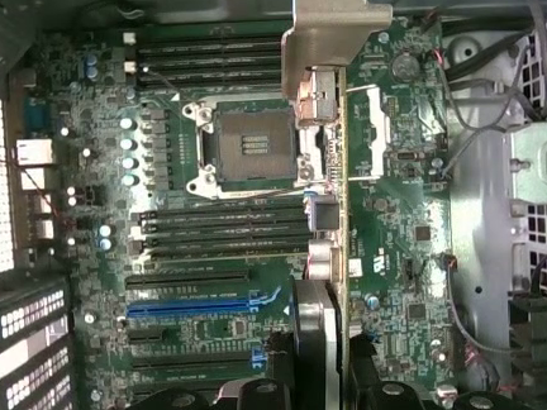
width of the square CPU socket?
It measures about 5.6 centimetres.
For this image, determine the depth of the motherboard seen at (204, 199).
Depth: 36.6 centimetres.
